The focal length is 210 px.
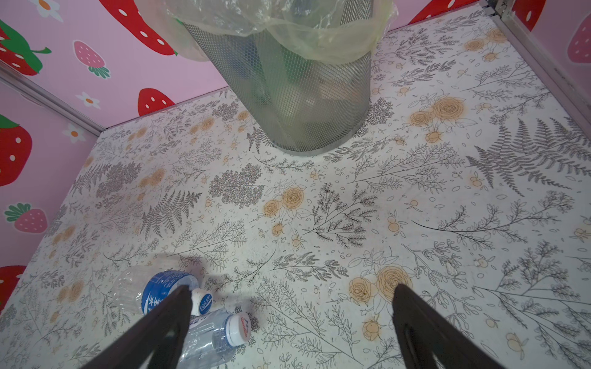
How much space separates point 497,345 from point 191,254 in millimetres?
421

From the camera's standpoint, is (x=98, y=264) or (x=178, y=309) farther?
(x=98, y=264)

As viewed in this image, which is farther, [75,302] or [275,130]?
[75,302]

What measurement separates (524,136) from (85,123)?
114.3 centimetres

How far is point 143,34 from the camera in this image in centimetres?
51.1

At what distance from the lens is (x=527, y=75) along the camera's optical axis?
1.015ft

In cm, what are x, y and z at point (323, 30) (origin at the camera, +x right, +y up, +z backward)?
(2.8, 12.4, -18.2)

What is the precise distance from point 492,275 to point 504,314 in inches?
1.36

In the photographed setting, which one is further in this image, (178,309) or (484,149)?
(484,149)

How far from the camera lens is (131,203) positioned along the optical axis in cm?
50.0

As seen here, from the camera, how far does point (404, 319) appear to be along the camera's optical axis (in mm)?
86

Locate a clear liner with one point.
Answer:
(288, 34)

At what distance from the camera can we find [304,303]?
0.277 m

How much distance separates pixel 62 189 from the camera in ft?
2.172

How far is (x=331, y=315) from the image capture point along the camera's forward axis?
0.261 meters

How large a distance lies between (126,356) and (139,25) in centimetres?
66.7

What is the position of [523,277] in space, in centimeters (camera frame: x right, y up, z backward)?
(24.4, -9.4, -21.7)

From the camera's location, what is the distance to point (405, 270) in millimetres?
255
